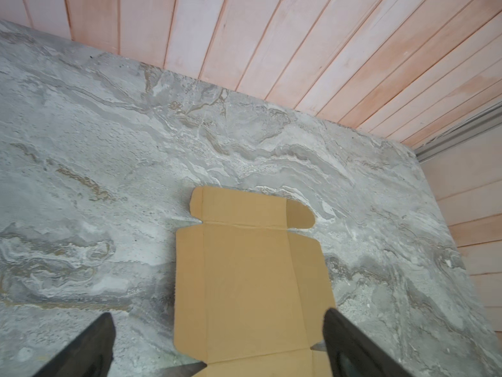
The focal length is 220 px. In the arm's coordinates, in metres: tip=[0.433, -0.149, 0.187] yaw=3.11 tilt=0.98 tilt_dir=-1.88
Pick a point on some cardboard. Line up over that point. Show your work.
Cardboard: pixel (255, 296)
Spot straight below the gripper: (162, 314)
Offset right in the picture: about 0.118 m
Offset up in the picture: about 0.018 m
Picture right, in the arm's axes = (cos(yaw), sin(yaw)) = (cos(3.11), sin(3.11)) = (-1.000, 0.032)
Picture up, in the arm's axes = (-sin(yaw), cos(yaw)) = (-0.032, -1.000)
Move = offset right * picture right + offset up * picture up = 0.118 * (-1.000, 0.032) + 0.018 * (-0.032, -1.000) = (-0.119, -0.014) m
Target = tip + move = (0.433, -0.149) + (-0.119, -0.014) = (0.314, -0.163) m
Length of the move = sqrt((-0.119)^2 + (-0.014)^2) = 0.120 m
Lined up to begin with (within 0.02 m)? 0.120 >= 0.02, so no
